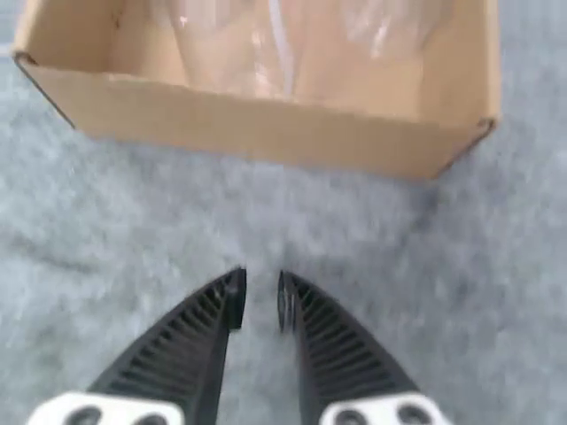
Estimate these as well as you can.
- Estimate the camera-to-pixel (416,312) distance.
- about 0.157 m
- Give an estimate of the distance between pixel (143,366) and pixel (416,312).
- about 0.107 m
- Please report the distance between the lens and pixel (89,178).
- about 0.161 m
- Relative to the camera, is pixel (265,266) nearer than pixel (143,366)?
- no
